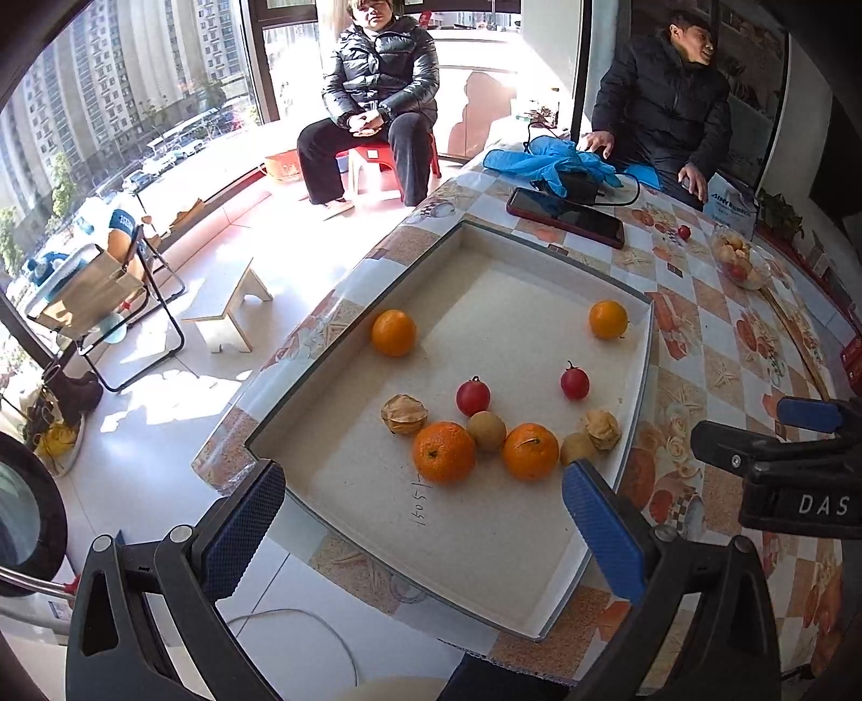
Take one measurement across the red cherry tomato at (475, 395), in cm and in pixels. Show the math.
True size ≈ 2.4 cm
Edges: (457, 407), (488, 388)
Size in pixels = √((488 - 457)² + (407 - 388)²) = 36 px
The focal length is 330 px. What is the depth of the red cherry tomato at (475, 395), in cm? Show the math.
Distance = focal length × true size / size in pixels = 330 × 2.4 / 36 = 22.0 cm
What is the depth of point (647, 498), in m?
0.19
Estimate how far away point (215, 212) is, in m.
1.36
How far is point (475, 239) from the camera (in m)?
0.32
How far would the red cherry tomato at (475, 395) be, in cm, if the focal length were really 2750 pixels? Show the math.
Distance = focal length × true size / size in pixels = 2750 × 2.4 / 36 = 183.3 cm
